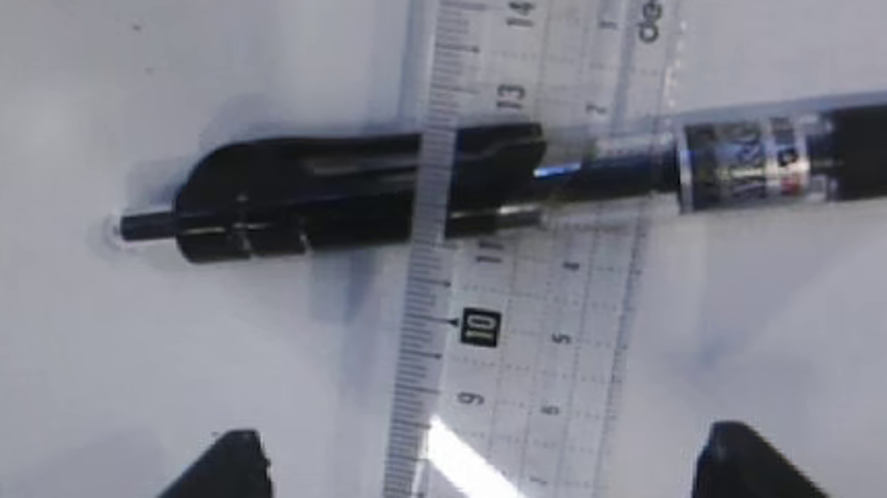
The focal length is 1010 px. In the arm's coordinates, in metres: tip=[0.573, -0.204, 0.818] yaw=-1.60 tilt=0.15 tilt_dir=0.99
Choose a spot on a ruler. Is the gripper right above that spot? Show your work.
Ruler: at (513, 325)
Going straight down, the gripper lands at: (484, 401)
Error right in the picture ≈ 0.004 m
Error up in the picture ≈ 0.010 m
Picture right, in the arm's axes = (cos(yaw), sin(yaw)) = (cos(-1.60), sin(-1.60)) = (-0.029, -1.000)
Picture up, in the arm's axes = (-sin(yaw), cos(yaw)) = (1.000, -0.029)
Move = error right × picture right + error up × picture up = 0.004 × (-0.029, -1.000) + 0.010 × (1.000, -0.029) = (0.010, -0.004) m
New position = tip + move = (0.573, -0.204) + (0.010, -0.004) = (0.583, -0.208) m
Distance to move = √(0.010² + (-0.004)²) = 0.011 m
Lined up (within 0.02 m)? 0.011 < 0.02, so yes
